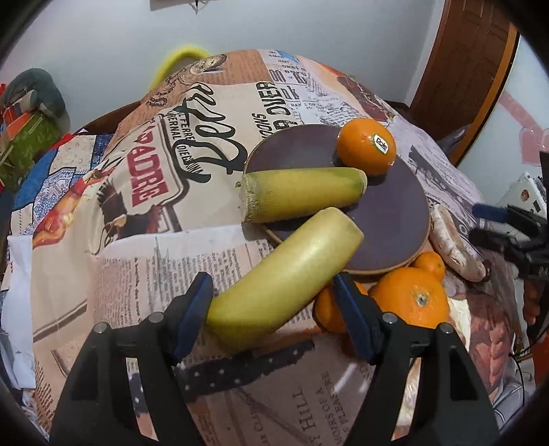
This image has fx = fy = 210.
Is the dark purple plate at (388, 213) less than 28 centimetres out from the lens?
Yes
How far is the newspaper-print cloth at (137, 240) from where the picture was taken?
14.3 centimetres
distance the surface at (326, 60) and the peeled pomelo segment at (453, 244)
162.0 centimetres
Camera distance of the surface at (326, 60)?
120.2 centimetres
